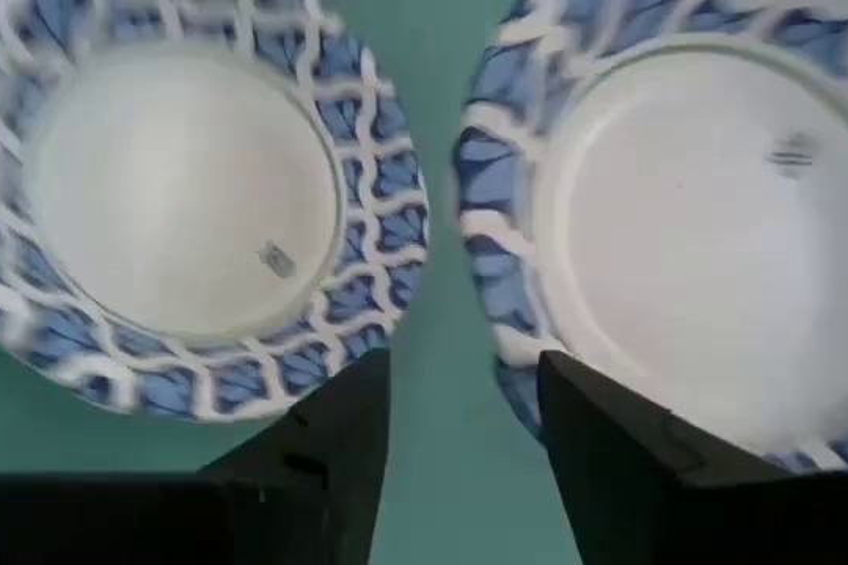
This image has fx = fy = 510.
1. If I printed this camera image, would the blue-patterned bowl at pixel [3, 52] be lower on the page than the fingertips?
Nope.
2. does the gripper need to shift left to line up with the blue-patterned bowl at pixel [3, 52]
Yep.
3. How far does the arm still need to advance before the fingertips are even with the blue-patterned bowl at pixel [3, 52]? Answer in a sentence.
The blue-patterned bowl at pixel [3, 52] is 8.6 cm ahead.
